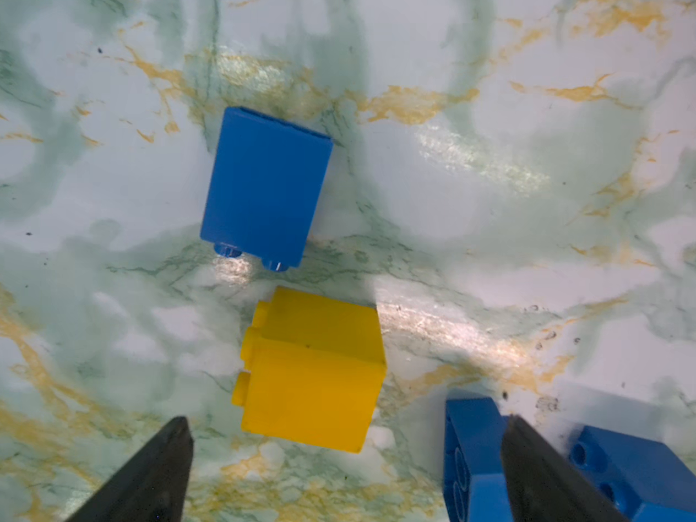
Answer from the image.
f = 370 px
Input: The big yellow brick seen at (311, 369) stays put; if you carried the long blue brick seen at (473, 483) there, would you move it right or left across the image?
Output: left
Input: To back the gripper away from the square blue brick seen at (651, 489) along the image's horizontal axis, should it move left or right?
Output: left
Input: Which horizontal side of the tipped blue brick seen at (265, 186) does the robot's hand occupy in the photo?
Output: right
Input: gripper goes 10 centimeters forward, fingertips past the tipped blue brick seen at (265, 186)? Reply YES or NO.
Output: YES
